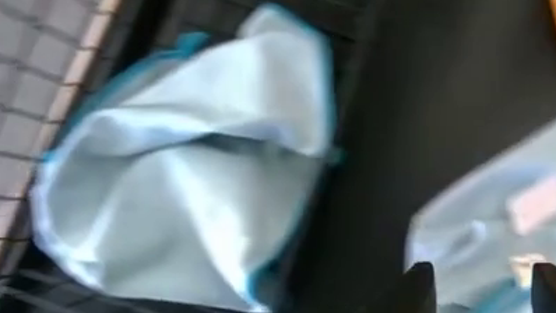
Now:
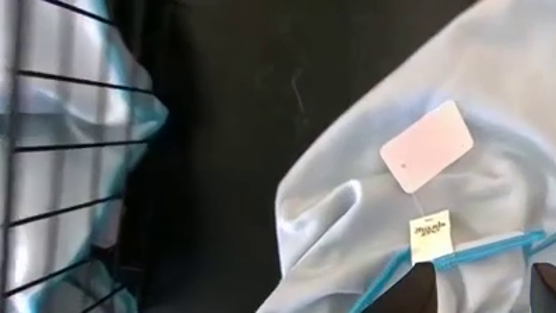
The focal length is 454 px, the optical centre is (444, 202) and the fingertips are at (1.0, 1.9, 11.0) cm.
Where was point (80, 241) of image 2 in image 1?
[278, 239]
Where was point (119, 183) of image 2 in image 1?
[307, 200]
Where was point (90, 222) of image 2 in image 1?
[287, 226]
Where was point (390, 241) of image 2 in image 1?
[499, 269]
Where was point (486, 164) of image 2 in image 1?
out of view
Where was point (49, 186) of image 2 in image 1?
[256, 196]
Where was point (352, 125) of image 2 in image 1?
[484, 181]
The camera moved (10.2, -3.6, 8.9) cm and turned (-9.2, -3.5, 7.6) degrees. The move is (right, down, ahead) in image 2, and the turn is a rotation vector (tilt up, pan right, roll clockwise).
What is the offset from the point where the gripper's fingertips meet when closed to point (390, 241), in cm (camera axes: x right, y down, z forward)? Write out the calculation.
Match in image 1: (499, 269)
Lens distortion: small
With the camera's turn undone = (499, 269) rotated by (9.2, 3.5, -7.6) degrees = (530, 186)
Disparity in x = 530 - 390 = 140 px
Pixels from centre = 530 - 444 = 86 px
Depth = (focal length × move right - pixels from centre × move ahead) / disparity = (454 × 10.2 - 86 × 8.9) / 140 = (4630.8 - 765.4) / 140 = 3865.4 / 140 = 27.6 cm
Right of the camera = (x - centre x) × depth / focal length = (390 - 444) × 27.6 / 454 = -3.3 cm
Down from the camera = (y - centre y) × depth / focal length = (241 - 202) × 27.6 / 454 = 2.4 cm
Offset = (right, down, depth) - fingertips = (-3.3, 2.4, 27.6) - (1.0, 1.9, 11.0) = (-4.3, 0.5, 16.6) cm
Would closing now pinch that exact spot? no
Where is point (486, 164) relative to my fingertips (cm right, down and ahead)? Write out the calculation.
Match in image 1: out of view, so can't triangulate
Estimated depth ≈ 27.4 cm
Right of the camera = (x - centre x) × depth / focal length = (486 - 444) × 27.4 / 454 = 2.5 cm
Down from the camera = (y - centre y) × depth / focal length = (164 - 202) × 27.4 / 454 = -2.3 cm
Offset = (right, down, depth) - fingertips = (2.5, -2.3, 27.4) - (1.0, 1.9, 11.0) = (1.5, -4.2, 16.4) cm
Would closing now pinch that exact spot? no
